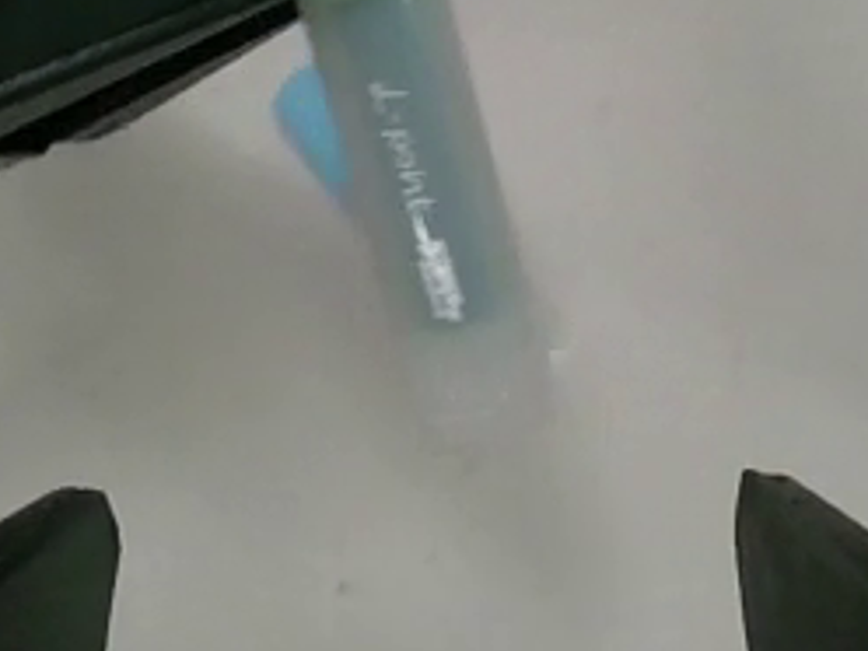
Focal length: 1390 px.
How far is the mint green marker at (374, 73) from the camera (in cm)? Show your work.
Physical size: about 2.2 cm
Edge pixels: (327, 87), (458, 50)
Apparent size = sqrt((458 - 327)^2 + (87 - 50)^2) = 136 px
Depth = focal length * physical size / apparent size = 1390 * 2.2 / 136 = 22.5 cm
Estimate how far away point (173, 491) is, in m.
0.409
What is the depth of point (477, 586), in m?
0.358
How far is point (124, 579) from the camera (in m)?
0.409
